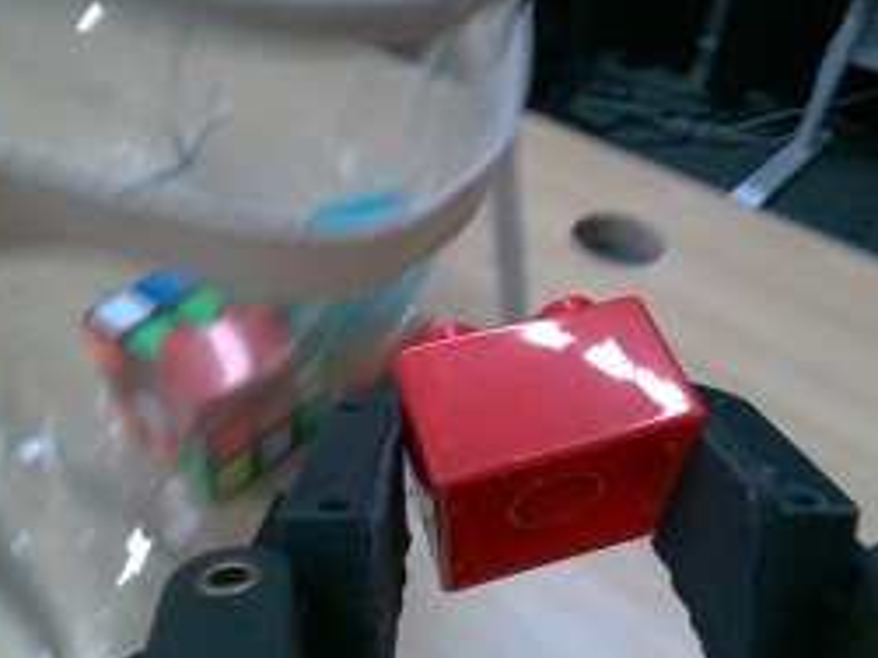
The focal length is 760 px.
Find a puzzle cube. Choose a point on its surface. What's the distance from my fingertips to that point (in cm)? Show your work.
Where the fingertips would meet: at (531, 433), depth: about 11.2 cm
Puzzle cube: at (218, 383), depth: about 21.0 cm
Ahead = object depth - fingertip depth = 21.0 - 11.2 = 9.8 cm
Right of the fingertips: about -7.9 cm
Down from the fingertips: about -0.8 cm
Straight-line distance = sqrt(ahead^2 + right^2 + down^2) = sqrt(9.8^2 + (-7.9)^2 + (-0.8)^2) = 12.6 cm
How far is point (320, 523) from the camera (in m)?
0.07
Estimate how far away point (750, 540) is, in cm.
7.4
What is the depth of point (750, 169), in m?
1.74
